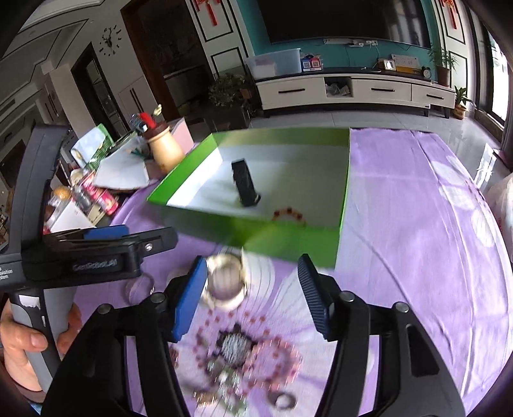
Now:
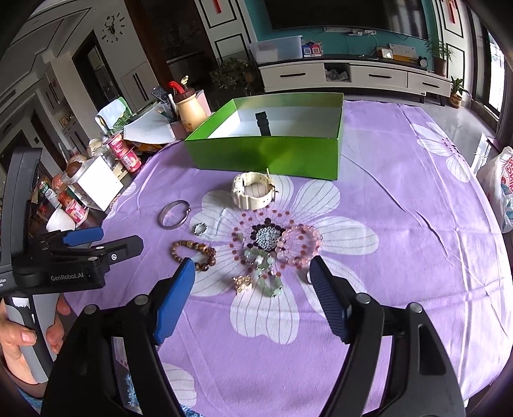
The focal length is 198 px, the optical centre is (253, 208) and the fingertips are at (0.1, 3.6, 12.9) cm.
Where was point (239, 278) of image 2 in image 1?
[200, 394]
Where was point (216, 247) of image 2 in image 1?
[179, 347]
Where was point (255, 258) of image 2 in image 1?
[219, 372]
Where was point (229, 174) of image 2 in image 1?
[199, 244]
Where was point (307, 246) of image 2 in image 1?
[282, 367]
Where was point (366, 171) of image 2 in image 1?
[374, 250]
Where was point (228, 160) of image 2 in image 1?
[197, 229]
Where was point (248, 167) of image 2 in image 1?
[222, 237]
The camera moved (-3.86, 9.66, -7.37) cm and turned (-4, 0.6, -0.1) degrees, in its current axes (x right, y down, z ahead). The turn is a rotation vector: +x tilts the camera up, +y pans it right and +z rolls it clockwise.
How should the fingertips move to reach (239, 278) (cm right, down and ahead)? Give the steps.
Same point in image 1: (200, 394)
Lens distortion: too large to triangulate
Depth by eye ≈ 20.9 cm
Right of the camera ≈ -1.6 cm
Down from the camera ≈ 7.8 cm
From the fingertips = (right, down, depth) - fingertips = (-1.6, 7.8, 20.9) - (0.1, 3.6, 12.9) = (-1.7, 4.2, 8.0) cm
Would the fingertips close on that exact spot? no
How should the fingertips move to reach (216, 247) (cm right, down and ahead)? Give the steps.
Same point in image 1: (179, 347)
Lens distortion: too large to triangulate
Depth by eye ≈ 26.0 cm
Right of the camera ≈ -5.0 cm
Down from the camera ≈ 5.2 cm
From the fingertips = (right, down, depth) - fingertips = (-5.0, 5.2, 26.0) - (0.1, 3.6, 12.9) = (-5.1, 1.6, 13.1) cm
Would the fingertips close on that exact spot? no
